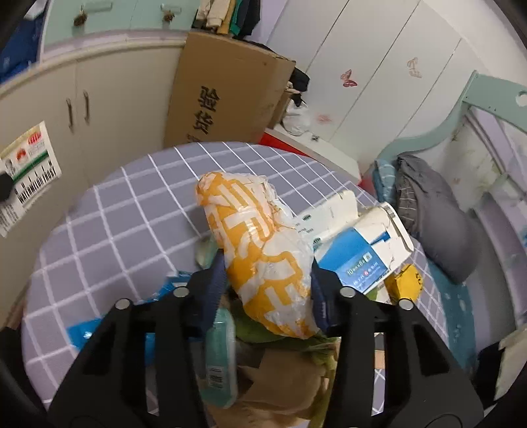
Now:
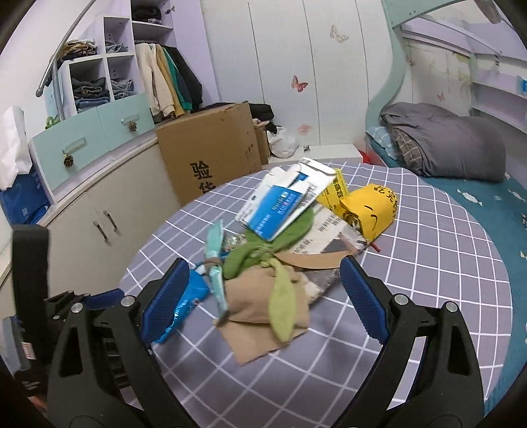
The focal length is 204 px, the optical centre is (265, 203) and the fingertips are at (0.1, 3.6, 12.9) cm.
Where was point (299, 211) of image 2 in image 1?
[373, 288]
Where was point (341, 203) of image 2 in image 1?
[394, 283]
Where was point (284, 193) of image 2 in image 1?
[367, 254]
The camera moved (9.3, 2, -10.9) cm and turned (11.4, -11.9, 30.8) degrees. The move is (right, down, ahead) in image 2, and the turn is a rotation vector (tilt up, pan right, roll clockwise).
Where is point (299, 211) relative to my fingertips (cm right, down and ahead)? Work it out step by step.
Same point in image 1: (373, 288)
Lens distortion: too large to triangulate
Estimated depth ≈ 20.2 cm
Right of the camera = (x − centre x) × depth / focal length = (299 − 265) × 20.2 / 204 = 3.4 cm
Down from the camera = (y − centre y) × depth / focal length = (211 − 203) × 20.2 / 204 = 0.8 cm
From the fingertips = (right, down, depth) − fingertips = (3.4, 0.8, 20.2) − (0.1, 3.6, 12.9) = (3.3, -2.8, 7.3) cm
Between the fingers? no
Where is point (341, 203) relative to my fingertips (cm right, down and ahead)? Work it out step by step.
Same point in image 1: (394, 283)
Lens distortion: too large to triangulate
Estimated depth ≈ 21.9 cm
Right of the camera ≈ 8.5 cm
Down from the camera ≈ 0.1 cm
From the fingertips = (right, down, depth) − fingertips = (8.5, 0.1, 21.9) − (0.1, 3.6, 12.9) = (8.4, -3.5, 9.0) cm
Between the fingers? no
